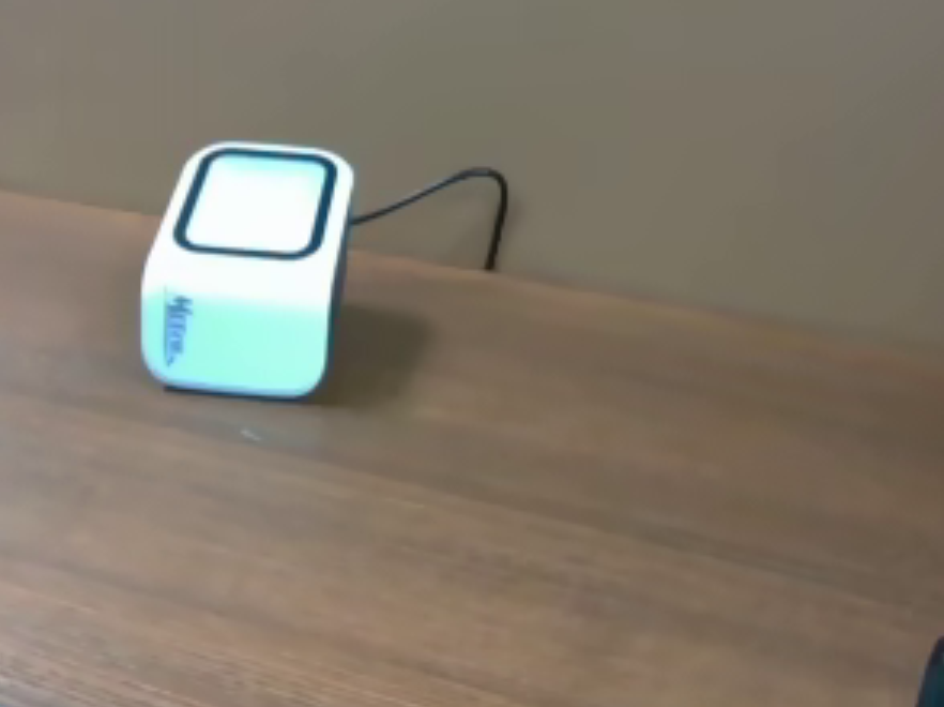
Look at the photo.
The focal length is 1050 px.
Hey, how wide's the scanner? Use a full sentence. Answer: The physical width of the scanner comes out to 9.1 cm.
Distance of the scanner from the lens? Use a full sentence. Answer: The scanner lies at roughly 48.5 cm from the camera.
